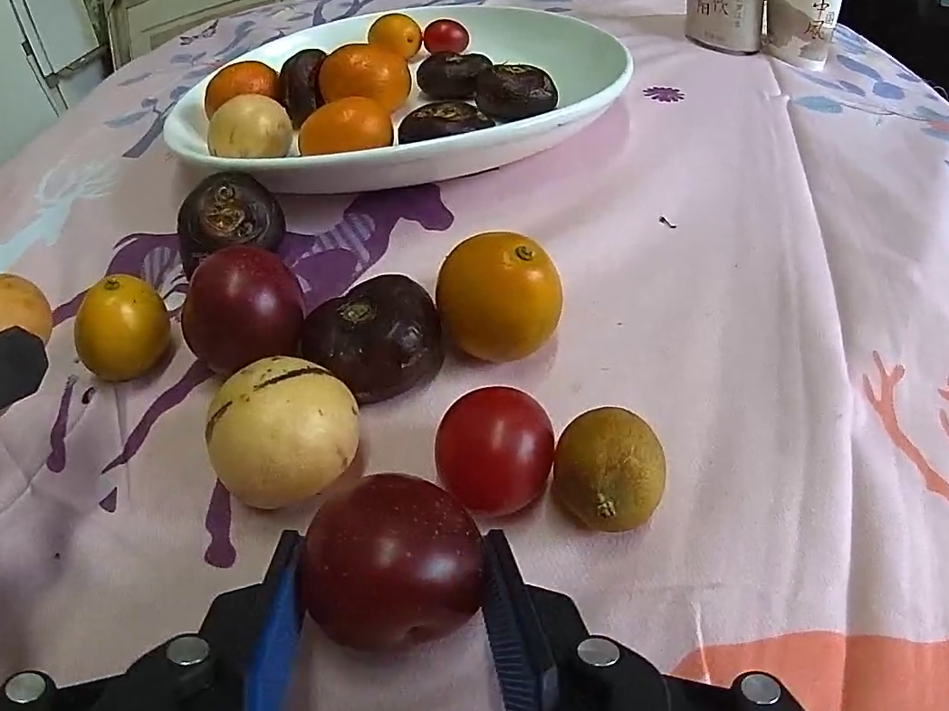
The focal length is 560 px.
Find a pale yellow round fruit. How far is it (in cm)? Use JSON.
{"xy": [283, 436], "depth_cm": 12.8}
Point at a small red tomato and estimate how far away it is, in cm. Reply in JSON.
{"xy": [494, 436], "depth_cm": 12.6}
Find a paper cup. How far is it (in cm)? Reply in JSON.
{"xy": [791, 15], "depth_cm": 26.0}
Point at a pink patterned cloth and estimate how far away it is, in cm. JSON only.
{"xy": [801, 264], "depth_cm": 16.7}
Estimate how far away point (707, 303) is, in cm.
16.6
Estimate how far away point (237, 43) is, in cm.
47.4
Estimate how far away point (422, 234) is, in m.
0.211
